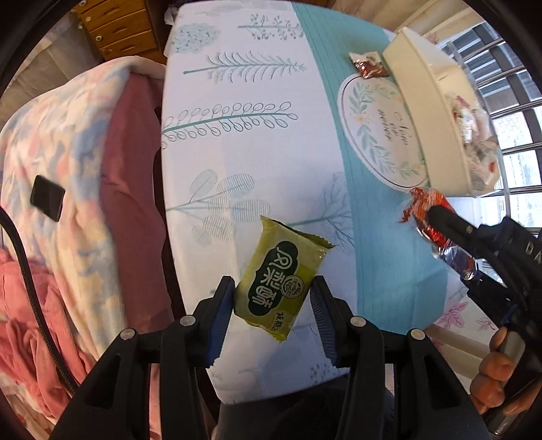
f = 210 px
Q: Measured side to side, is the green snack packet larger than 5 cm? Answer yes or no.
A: No
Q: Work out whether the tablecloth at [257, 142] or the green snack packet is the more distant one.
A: I think the tablecloth.
